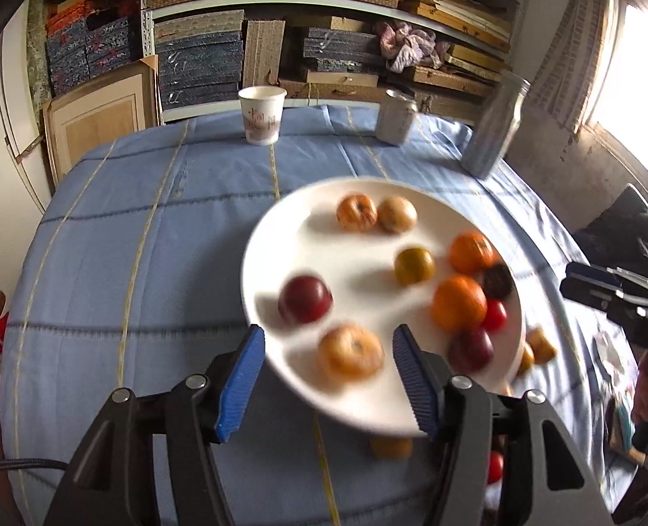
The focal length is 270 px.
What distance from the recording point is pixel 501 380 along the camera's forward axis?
0.157m

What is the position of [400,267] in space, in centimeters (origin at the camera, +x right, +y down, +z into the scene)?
(6.5, 0.3, 22.1)

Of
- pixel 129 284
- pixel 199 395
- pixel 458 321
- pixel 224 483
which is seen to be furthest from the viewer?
pixel 129 284

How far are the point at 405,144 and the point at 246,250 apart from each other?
1.249 ft

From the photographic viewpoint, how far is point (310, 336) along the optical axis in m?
0.195

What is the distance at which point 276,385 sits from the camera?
0.591 feet

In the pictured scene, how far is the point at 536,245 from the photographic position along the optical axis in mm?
303

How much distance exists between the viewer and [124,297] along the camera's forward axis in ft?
0.659

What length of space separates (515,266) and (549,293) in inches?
2.54

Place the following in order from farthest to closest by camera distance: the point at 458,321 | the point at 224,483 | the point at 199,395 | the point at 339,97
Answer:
the point at 339,97, the point at 458,321, the point at 224,483, the point at 199,395

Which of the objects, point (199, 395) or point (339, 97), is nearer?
point (199, 395)

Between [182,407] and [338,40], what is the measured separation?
1.328 meters

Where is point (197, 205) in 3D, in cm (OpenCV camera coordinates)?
(-14.8, -6.8, 28.5)

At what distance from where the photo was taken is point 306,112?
0.460 metres

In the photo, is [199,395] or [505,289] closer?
[199,395]

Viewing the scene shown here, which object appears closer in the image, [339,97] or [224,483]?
[224,483]

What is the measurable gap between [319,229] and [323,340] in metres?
0.130

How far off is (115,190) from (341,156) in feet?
1.121

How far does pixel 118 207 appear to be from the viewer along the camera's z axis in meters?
0.270

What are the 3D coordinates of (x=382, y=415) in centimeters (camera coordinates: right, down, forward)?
(3.7, 9.7, 14.7)

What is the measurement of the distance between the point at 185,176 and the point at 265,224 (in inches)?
7.40

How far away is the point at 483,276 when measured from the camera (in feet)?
0.727

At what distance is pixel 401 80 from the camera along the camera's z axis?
1.051m
